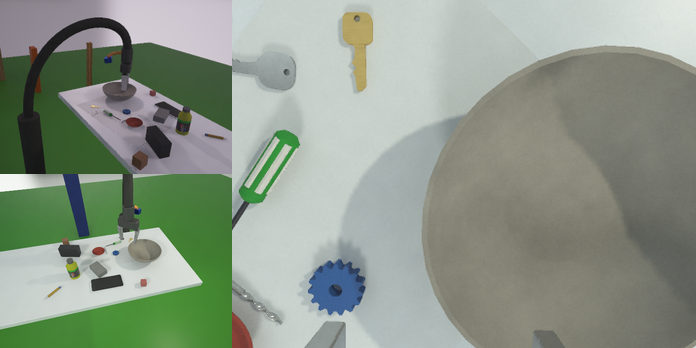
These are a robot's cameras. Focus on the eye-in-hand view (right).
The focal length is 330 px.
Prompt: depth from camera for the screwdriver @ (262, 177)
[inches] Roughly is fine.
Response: Estimated at 8 in.

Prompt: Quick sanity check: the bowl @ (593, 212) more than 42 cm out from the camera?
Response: No

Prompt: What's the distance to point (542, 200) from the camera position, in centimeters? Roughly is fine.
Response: I'd say 23 cm.

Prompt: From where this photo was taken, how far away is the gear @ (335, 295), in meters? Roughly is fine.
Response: Estimated at 0.22 m.

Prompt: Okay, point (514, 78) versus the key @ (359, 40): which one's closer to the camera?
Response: Should be point (514, 78).

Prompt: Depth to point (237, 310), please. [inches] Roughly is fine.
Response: Its depth is about 9 in.

